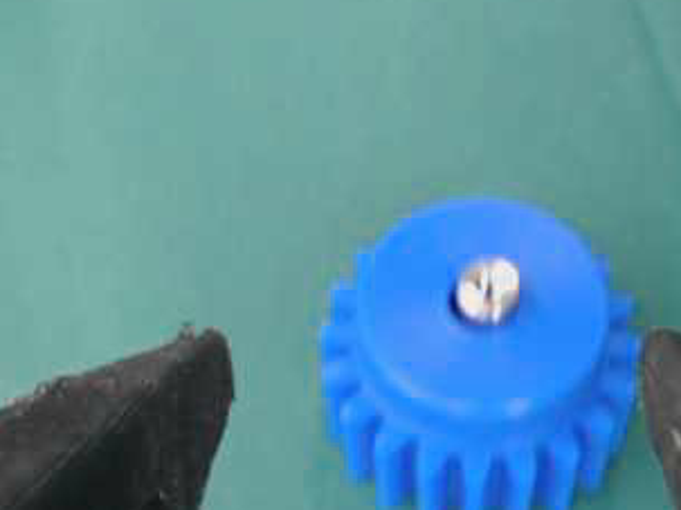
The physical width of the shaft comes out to 0.012 m.
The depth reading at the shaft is 0.275 m.
